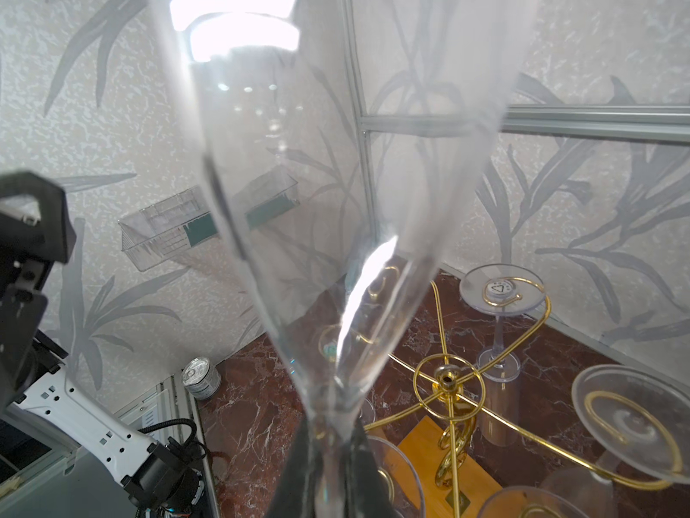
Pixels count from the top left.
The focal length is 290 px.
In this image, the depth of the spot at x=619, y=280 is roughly 529 mm.
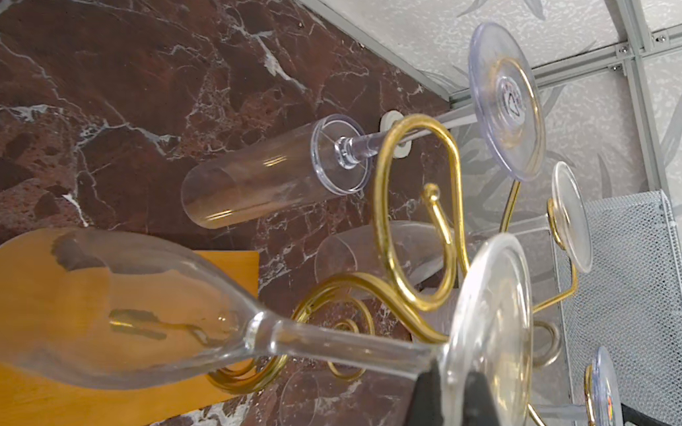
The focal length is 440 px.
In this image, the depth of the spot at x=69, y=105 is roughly 401 mm.
